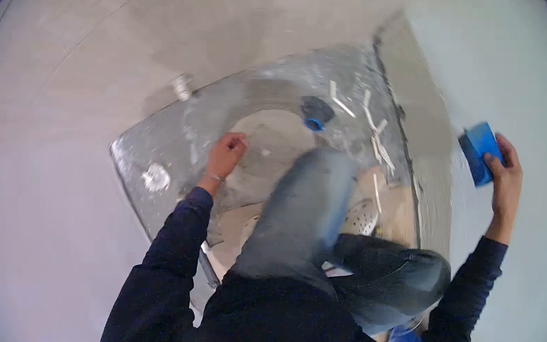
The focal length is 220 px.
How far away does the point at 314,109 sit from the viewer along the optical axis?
637mm

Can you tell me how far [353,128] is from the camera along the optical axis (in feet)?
2.175

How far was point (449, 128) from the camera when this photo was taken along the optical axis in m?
0.407

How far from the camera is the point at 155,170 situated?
0.665 metres

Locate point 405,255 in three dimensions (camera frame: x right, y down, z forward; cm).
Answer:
(28.4, 17.6, 37.0)

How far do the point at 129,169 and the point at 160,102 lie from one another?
0.901 ft

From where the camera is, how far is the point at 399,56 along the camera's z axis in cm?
49.2

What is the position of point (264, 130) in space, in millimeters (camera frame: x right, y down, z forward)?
(-25, -120, 623)

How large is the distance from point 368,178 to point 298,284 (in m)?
0.472

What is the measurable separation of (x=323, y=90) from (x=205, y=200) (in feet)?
1.588

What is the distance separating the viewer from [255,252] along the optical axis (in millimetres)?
412

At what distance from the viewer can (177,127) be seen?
652 millimetres

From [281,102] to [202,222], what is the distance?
42.0cm

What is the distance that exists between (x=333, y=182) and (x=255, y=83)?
399 millimetres

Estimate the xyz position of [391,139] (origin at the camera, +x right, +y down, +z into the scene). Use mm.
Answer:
(417, -117, 673)

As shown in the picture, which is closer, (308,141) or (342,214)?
(342,214)

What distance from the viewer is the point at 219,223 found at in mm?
708

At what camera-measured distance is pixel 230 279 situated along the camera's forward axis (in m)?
0.409

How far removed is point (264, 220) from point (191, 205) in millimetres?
150

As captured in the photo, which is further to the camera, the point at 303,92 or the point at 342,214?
the point at 303,92
